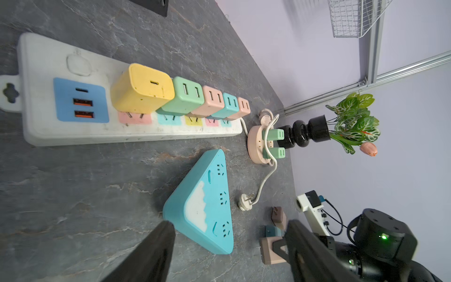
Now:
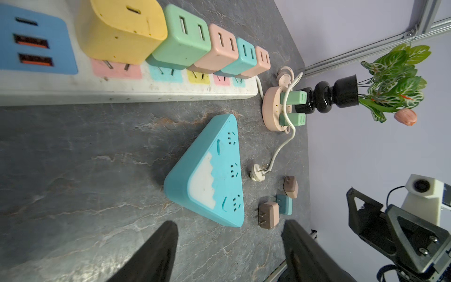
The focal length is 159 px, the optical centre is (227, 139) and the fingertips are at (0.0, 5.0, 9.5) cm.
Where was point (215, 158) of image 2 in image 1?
[206, 186]
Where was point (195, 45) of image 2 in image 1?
[193, 101]
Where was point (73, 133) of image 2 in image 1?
[94, 166]
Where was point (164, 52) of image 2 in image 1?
[170, 106]
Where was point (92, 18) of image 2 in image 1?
[128, 89]
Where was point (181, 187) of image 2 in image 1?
[178, 210]
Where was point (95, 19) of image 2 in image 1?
[130, 90]
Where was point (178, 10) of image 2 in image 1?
[182, 80]
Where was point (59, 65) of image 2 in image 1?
[97, 117]
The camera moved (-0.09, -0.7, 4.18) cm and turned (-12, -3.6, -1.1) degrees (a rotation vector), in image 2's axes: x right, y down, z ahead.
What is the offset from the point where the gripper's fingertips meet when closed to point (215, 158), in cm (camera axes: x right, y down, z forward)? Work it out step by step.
Match in image 1: (206, 186)
Lens distortion: small
Corrected for the turn = (206, 186) rotated by (12, 3.6, 1.1) degrees = (216, 151)
Disparity in y = 151 - 158 = -7 px, too small to triangulate
Depth by eye: about 17.2 cm
Right of the camera = (x - centre x) * depth / focal length = (215 - 227) * 17.2 / 159 = -1.3 cm
Down from the camera = (y - centre y) * depth / focal length = (158 - 139) * 17.2 / 159 = 2.1 cm
Offset = (right, down, depth) - fingertips = (-1.3, 2.1, 17.2) - (0.0, 5.0, 9.5) = (-1.3, -2.9, 7.7) cm
Between the fingers? no
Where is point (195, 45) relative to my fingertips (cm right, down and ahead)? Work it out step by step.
Match in image 1: (193, 101)
Lens distortion: small, but non-square pixels can throw off triangulation
Depth by eye: about 12.6 cm
Right of the camera: about -2.5 cm
Down from the camera: about -7.0 cm
Offset = (right, down, depth) - fingertips = (-2.5, -7.0, 12.6) - (0.0, 5.0, 9.5) = (-2.5, -12.0, 3.1) cm
Between the fingers? no
